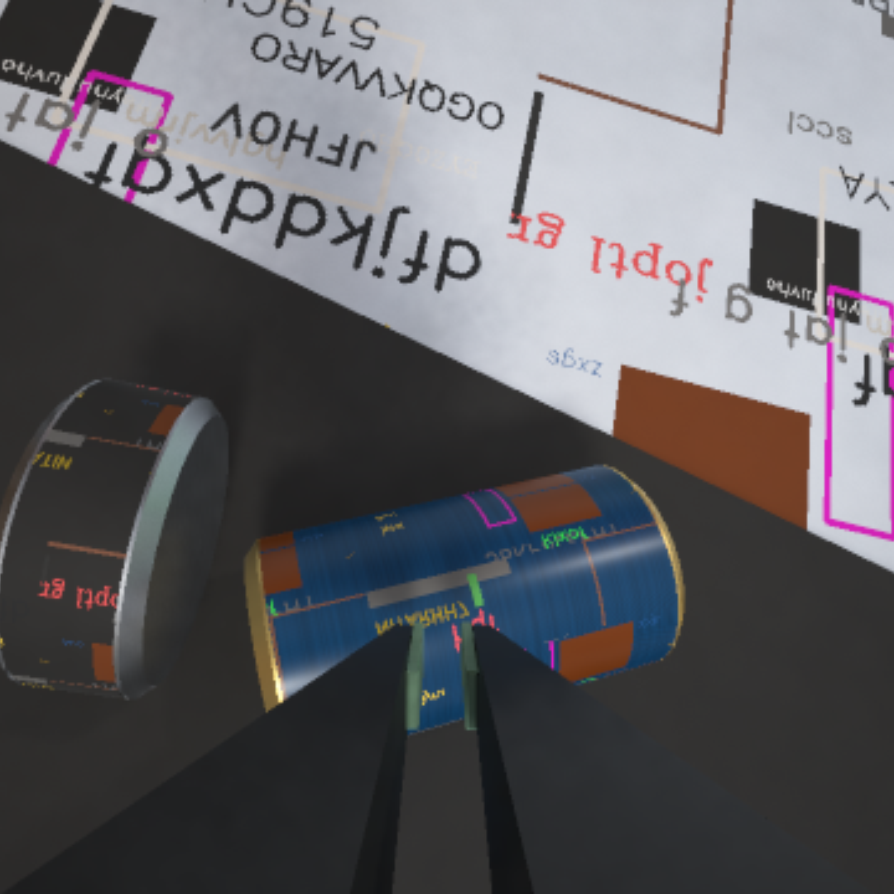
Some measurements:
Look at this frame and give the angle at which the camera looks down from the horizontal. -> 71 deg
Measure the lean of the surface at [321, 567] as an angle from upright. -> 55 deg
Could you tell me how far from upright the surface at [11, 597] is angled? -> 61 deg
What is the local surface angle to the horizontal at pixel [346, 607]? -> 12 deg
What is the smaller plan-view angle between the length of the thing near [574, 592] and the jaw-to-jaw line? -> 14 deg
